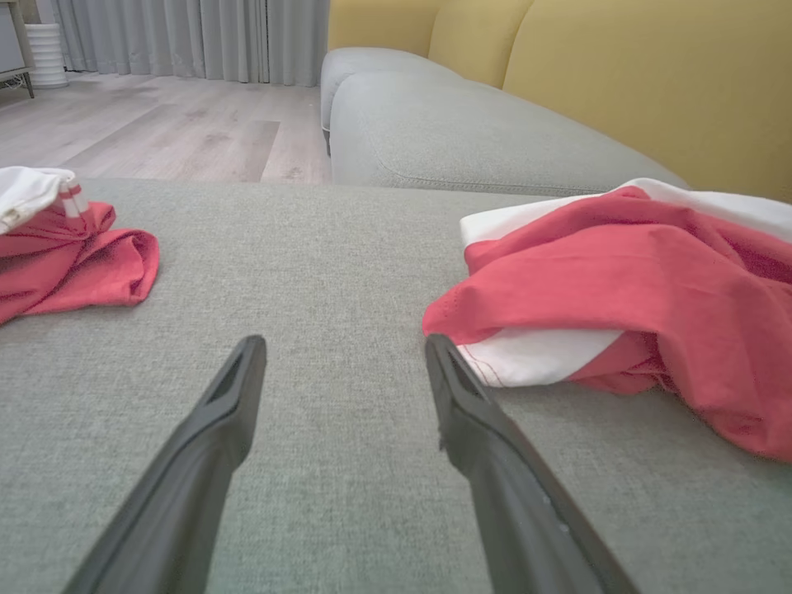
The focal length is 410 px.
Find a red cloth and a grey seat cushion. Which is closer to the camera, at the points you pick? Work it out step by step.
Red cloth: pixel (741, 312), depth ≈ 15.4 cm
Grey seat cushion: pixel (429, 133), depth ≈ 67.1 cm
Depths: 15.4 < 67.1
Answer: red cloth
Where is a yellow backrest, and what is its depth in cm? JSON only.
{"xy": [477, 23], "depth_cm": 168.5}
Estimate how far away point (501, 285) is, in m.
0.18
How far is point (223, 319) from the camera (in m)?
0.20
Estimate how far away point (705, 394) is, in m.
0.15
